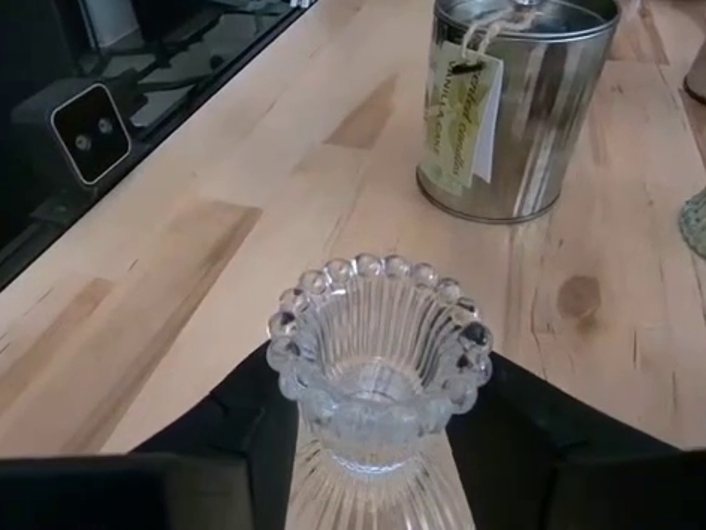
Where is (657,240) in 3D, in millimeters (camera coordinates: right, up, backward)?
(148, 12, -242)

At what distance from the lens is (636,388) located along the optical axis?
18.3 cm

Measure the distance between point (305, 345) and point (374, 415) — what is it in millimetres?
19

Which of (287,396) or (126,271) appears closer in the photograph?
(287,396)

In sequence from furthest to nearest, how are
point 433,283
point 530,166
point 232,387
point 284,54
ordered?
point 284,54, point 530,166, point 433,283, point 232,387

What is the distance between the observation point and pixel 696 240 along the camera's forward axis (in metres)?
0.237

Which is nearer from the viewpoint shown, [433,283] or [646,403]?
[433,283]

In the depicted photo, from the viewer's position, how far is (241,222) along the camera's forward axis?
0.260m

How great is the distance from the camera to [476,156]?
0.205 metres

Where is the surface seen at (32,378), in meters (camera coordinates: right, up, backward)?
(-0.133, -0.047, -0.192)

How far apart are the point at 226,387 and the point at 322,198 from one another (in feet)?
0.675

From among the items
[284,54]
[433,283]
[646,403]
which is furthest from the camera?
[284,54]

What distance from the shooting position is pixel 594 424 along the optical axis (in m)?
0.066

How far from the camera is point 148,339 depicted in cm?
20.5

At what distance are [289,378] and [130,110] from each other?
26.6 cm

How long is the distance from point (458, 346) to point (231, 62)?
15.82 inches

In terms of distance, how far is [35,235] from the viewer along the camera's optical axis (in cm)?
24.9

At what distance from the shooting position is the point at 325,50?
17.21 inches

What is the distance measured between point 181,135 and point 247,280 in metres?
0.158

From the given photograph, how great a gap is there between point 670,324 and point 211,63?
38.9 cm

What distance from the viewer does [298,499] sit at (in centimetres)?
15.6

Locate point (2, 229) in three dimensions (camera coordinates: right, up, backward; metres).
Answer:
(-0.190, 0.019, -0.252)

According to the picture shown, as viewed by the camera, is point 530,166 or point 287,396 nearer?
point 287,396
